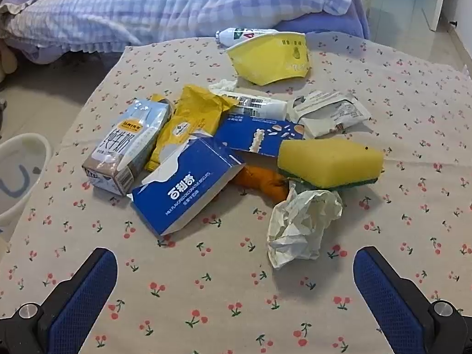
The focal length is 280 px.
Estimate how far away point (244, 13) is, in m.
0.47
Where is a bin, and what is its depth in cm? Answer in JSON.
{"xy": [5, 179], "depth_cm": 40.5}
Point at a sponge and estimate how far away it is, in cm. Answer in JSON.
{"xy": [329, 163], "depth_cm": 21.2}
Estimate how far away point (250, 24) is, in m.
0.48
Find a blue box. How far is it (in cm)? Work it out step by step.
Pixel: (188, 188)
Endpoints: (143, 221), (227, 147)
Size in the image = √((227 - 143)² + (221 - 147)²) = 112 px
Physical size ≈ 10.6 cm
Distance = focal length × physical size / size in the image = 280 × 10.6 / 112 = 26.5 cm
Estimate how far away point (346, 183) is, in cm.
22.3
